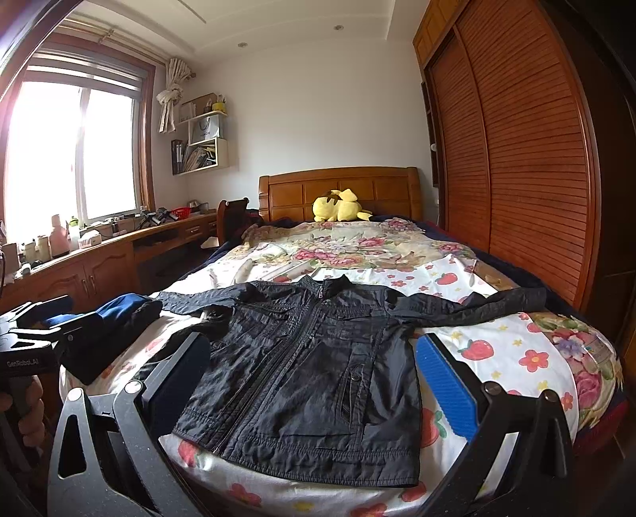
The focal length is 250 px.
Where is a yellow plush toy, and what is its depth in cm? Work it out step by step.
Location: (338, 205)
Edges: (312, 205), (359, 204)
Size in the image = √((359 - 312)² + (205 - 204)²) = 47 px
True size ≈ 36.2 cm
Distance = focal length × true size / size in the image = 250 × 36.2 / 47 = 192.6 cm
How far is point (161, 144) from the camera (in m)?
1.76
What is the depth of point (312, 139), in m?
1.99
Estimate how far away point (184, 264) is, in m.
1.56
